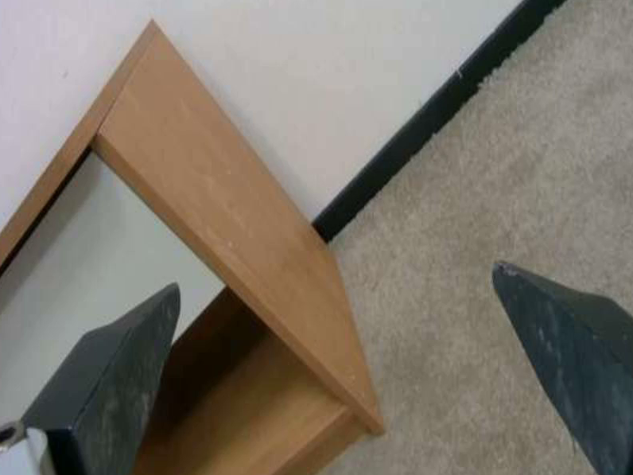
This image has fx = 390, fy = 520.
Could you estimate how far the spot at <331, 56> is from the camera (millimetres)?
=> 688 millimetres
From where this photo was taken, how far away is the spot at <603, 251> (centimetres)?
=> 46.4 centimetres
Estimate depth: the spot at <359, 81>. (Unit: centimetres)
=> 71.7 centimetres
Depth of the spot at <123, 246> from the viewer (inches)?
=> 13.7 inches
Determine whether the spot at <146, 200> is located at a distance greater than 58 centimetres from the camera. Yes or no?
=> no
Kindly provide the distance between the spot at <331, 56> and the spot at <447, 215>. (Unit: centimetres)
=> 28.8 centimetres
